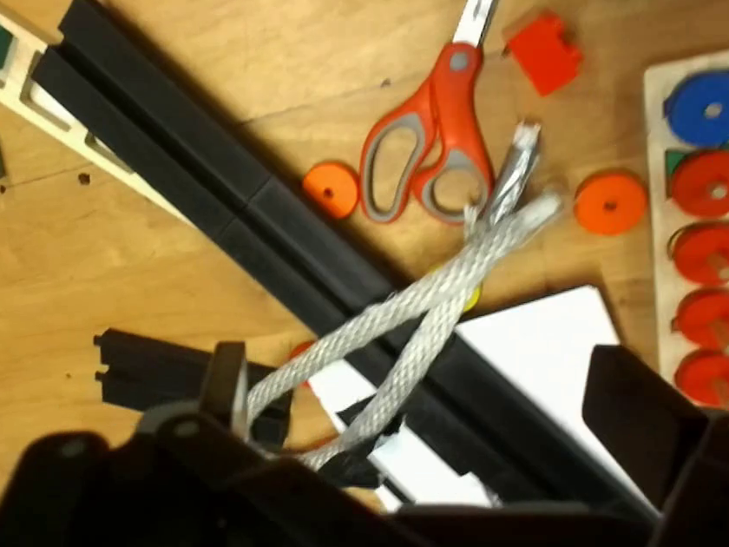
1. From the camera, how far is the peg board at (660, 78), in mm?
348 mm
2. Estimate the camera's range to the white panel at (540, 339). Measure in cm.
40.4 cm
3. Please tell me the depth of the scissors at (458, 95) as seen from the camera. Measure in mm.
365 mm
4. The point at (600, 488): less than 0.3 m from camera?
no
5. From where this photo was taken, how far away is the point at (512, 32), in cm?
35.5 cm
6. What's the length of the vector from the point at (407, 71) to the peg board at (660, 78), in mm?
130 mm
